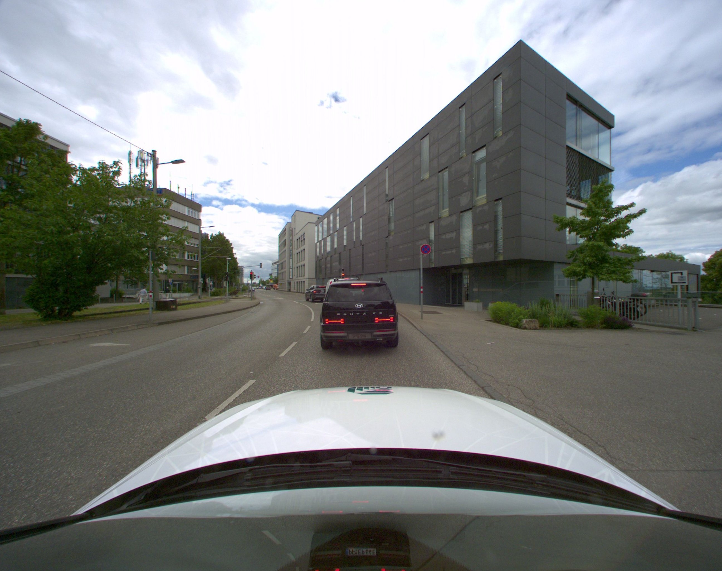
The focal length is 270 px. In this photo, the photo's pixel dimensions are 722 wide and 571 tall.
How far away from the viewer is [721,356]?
565 centimetres

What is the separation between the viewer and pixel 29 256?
350 inches

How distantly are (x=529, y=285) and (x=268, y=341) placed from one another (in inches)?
590

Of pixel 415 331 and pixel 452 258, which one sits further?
pixel 452 258

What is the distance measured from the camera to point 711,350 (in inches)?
244

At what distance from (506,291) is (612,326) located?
776 cm

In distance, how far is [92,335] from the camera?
337 inches

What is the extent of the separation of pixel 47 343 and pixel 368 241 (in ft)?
78.4

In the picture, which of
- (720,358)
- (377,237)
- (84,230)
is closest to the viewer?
(720,358)

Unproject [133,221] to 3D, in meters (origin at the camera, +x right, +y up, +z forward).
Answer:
(-10.52, 2.78, 12.22)

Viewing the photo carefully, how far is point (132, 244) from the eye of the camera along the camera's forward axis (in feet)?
35.1

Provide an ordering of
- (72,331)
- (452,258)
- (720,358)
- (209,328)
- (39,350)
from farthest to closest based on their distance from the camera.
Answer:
1. (452,258)
2. (209,328)
3. (72,331)
4. (39,350)
5. (720,358)

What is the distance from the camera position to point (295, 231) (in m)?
68.8

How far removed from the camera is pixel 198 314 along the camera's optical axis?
1489 cm

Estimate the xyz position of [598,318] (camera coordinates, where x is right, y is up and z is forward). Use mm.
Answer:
(8117, -1186, 9449)

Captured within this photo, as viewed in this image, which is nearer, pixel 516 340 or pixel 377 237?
pixel 516 340

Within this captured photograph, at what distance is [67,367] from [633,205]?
660 inches

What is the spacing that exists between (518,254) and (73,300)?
1950 cm

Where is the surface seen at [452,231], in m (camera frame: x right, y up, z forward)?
(5.48, 3.27, 17.15)

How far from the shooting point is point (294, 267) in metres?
70.4

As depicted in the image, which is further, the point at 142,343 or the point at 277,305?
the point at 277,305

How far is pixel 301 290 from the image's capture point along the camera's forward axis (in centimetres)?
6259

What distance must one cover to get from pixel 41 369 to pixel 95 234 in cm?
683
